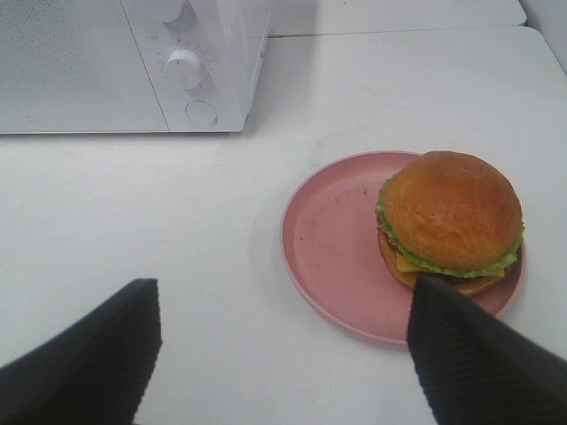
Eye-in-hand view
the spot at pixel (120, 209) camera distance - 492 mm
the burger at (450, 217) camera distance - 320 mm
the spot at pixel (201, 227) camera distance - 465 mm
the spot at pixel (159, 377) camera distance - 367 mm
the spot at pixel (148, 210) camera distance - 488 mm
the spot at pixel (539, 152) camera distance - 491 mm
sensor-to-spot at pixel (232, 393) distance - 352 mm
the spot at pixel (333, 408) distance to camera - 337 mm
